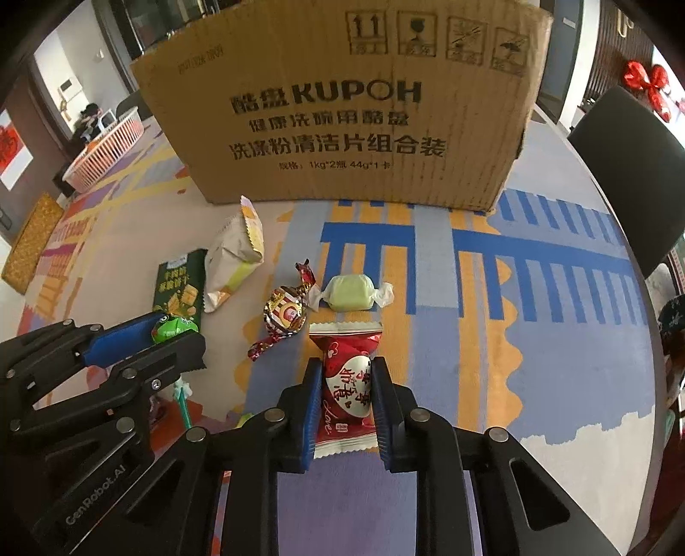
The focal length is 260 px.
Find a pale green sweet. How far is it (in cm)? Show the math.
Position in the image: (348, 292)
Opposite edges: (327, 294), (374, 291)
Apparent span = √((374 − 327)² + (294 − 291)²) = 47 px
Physical span ≈ 2.6 cm
Depth = focal length × physical span ÷ apparent span = 260 × 2.6 ÷ 47 = 14.4 cm
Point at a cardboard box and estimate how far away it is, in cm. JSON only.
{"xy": [407, 101], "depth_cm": 10.3}
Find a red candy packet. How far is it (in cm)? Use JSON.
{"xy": [346, 425], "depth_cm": 10.5}
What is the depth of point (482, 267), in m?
0.151
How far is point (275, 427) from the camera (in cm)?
7.2
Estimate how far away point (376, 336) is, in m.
0.121
